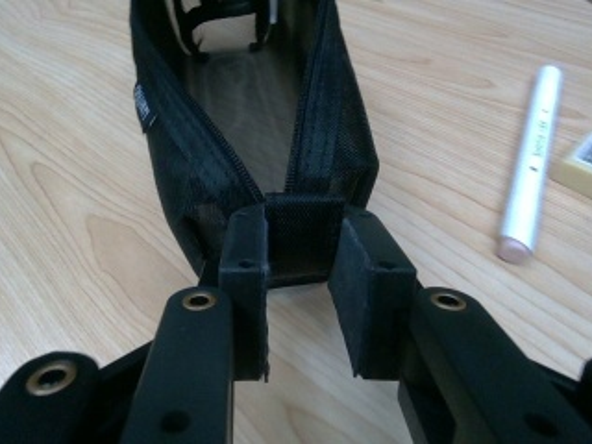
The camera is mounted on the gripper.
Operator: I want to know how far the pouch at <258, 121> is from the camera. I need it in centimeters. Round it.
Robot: Around 23 cm.
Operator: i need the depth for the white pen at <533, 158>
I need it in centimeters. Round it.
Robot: Around 20 cm.
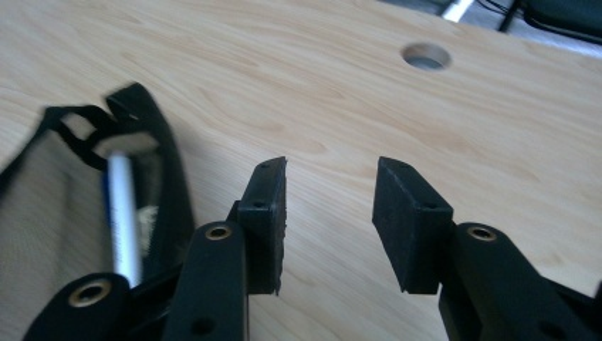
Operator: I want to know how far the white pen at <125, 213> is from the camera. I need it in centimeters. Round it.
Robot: Around 20 cm.
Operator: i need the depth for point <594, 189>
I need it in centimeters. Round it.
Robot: Around 22 cm.
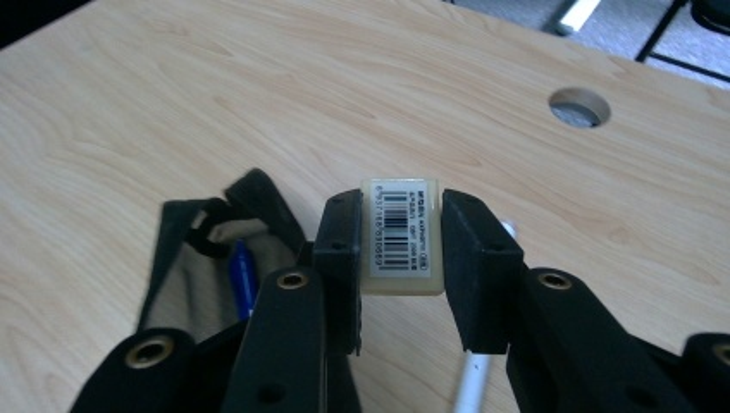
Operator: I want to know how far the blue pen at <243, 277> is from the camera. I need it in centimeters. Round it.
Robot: Around 24 cm.
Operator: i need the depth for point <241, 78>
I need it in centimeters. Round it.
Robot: Around 36 cm.
